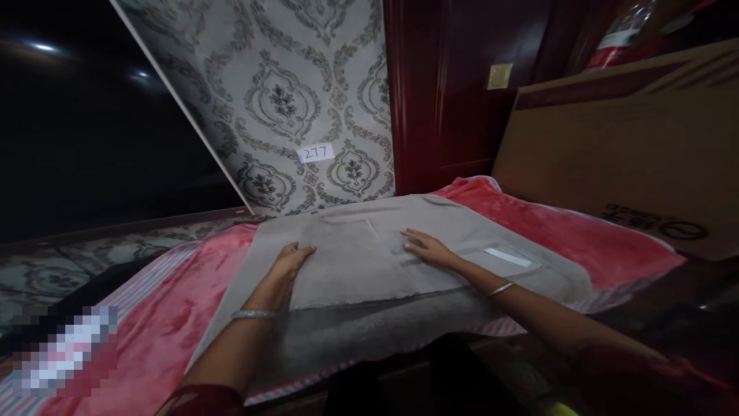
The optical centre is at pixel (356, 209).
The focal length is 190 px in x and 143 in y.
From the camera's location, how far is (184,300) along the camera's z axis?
458 millimetres

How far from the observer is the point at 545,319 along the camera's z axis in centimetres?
25.3

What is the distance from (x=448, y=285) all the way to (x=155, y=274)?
0.865 metres

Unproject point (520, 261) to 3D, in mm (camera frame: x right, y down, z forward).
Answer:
(384, 163, 433)

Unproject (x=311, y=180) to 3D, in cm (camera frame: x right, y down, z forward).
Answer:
(-17.5, -14.5, 73.8)

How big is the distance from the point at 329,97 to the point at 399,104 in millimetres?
237

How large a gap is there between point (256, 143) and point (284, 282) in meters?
0.577

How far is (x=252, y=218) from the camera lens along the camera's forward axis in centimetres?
77.4

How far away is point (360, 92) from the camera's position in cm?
60.4

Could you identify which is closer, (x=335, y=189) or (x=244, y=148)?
(x=244, y=148)

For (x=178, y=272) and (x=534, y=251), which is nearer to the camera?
(x=534, y=251)

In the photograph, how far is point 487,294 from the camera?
0.322m

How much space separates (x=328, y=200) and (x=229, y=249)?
425 millimetres

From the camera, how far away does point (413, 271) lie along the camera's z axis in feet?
1.399

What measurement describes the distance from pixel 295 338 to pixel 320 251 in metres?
0.206

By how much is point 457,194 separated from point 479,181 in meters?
0.148

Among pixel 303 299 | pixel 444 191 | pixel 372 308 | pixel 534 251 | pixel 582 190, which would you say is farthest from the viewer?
pixel 444 191

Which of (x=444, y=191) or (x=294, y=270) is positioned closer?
(x=294, y=270)

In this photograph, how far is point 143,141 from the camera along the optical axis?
5.877 feet

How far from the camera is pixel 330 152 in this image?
693mm

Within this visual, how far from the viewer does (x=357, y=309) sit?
0.363 m

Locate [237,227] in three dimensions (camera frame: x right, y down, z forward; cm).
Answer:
(-47.0, 10.1, 73.8)

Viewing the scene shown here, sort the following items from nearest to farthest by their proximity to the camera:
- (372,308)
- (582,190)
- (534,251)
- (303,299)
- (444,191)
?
(303,299), (372,308), (534,251), (582,190), (444,191)
